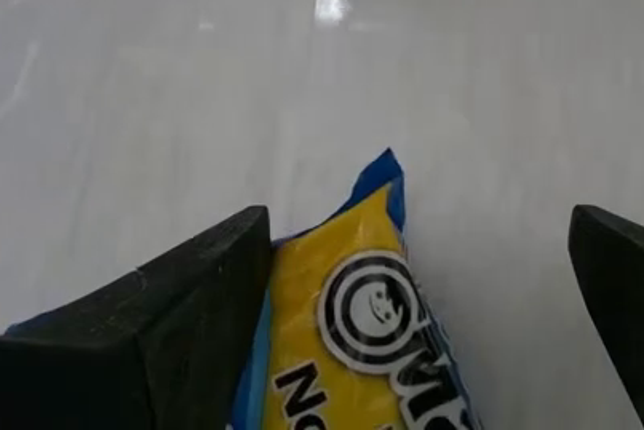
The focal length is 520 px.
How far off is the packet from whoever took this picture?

About 0.099 metres.

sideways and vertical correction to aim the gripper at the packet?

0.015 metres to the left; 0.018 metres down.

